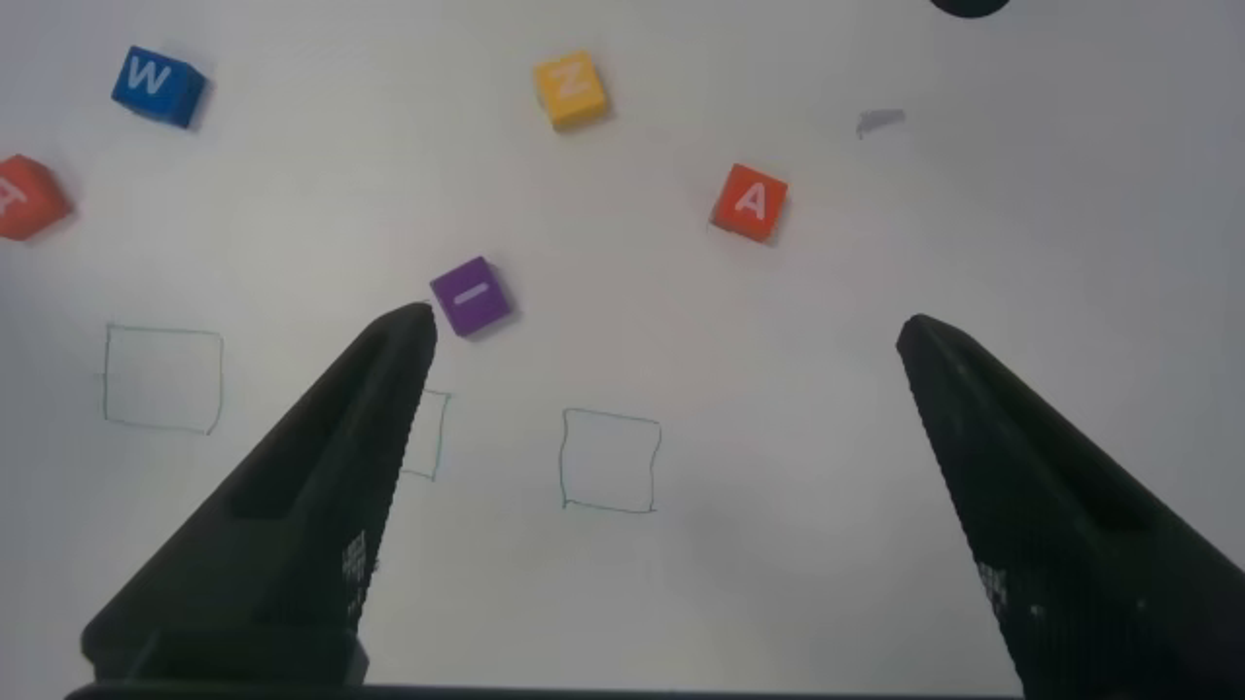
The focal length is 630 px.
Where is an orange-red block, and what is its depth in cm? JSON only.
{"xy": [753, 193], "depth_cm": 32.1}
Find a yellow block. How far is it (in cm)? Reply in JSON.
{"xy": [569, 84], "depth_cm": 32.0}
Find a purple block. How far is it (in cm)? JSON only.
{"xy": [473, 302], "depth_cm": 31.0}
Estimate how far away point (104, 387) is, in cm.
31.4
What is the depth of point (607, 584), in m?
0.320
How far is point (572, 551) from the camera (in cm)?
32.0
